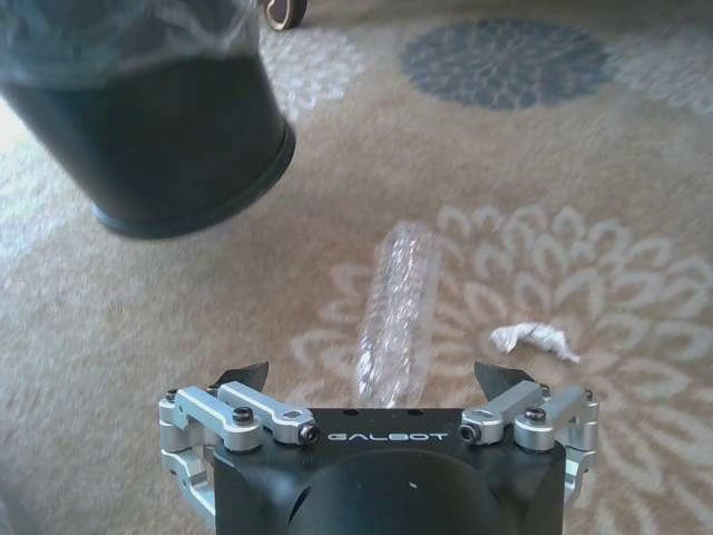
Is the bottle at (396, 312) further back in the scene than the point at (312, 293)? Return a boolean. false
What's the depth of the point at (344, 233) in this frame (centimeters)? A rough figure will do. That's 52 centimeters.
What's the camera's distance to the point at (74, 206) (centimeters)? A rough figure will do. It's about 60 centimeters away.
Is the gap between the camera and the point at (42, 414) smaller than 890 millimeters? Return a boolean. true
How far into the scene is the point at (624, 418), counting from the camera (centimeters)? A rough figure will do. Around 35 centimeters.
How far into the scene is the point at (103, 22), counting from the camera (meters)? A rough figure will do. That's 0.28 meters.
